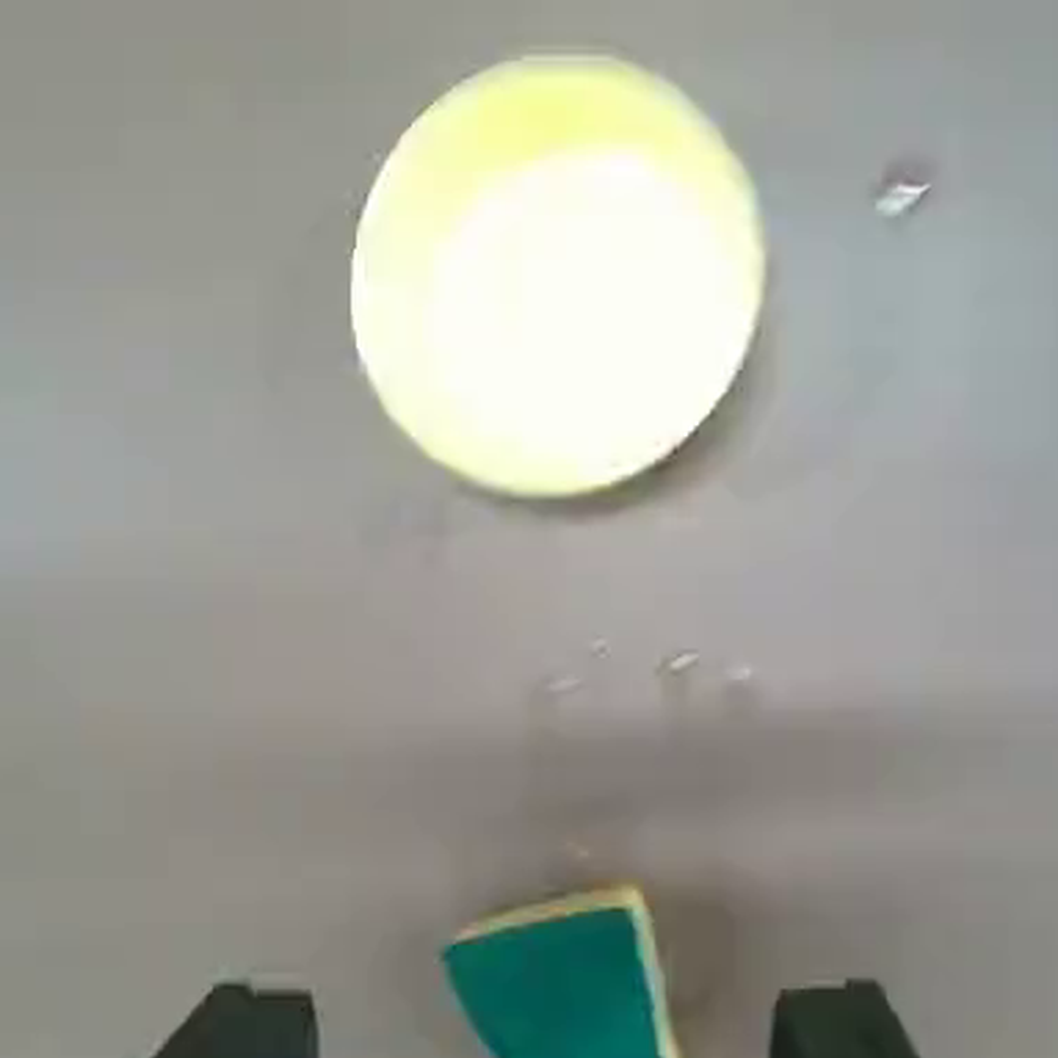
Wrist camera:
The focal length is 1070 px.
- Find the true width of the yellow dish.
- about 0.124 m
- What is the distance between the sponge at (575, 1051) and the yellow dish at (559, 272), measured point to point?
- about 0.258 m
